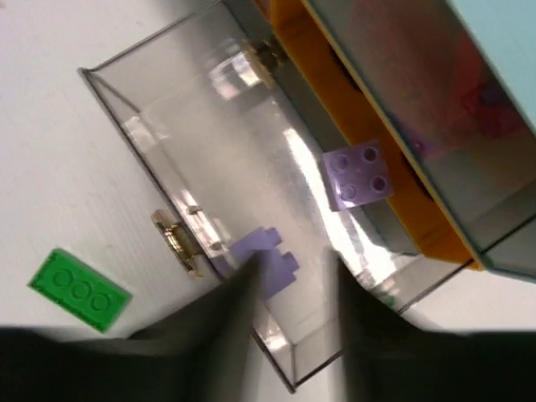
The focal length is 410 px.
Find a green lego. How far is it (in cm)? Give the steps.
Location: (64, 280)
Edges: (42, 265), (117, 315)
Apparent size = sqrt((117 - 42)^2 + (315 - 265)^2) = 90 px
True size: about 6.6 cm
Depth = focal length * true size / apparent size = 410 * 6.6 / 90 = 30.1 cm
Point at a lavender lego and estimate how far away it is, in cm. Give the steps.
Location: (355, 170)
Edges: (328, 183), (387, 167)
Apparent size = sqrt((387 - 328)^2 + (183 - 167)^2) = 61 px
True size: about 3.3 cm
Depth = focal length * true size / apparent size = 410 * 3.3 / 61 = 22.2 cm
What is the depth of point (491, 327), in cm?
33.3
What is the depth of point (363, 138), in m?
0.242
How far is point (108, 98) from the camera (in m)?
0.183
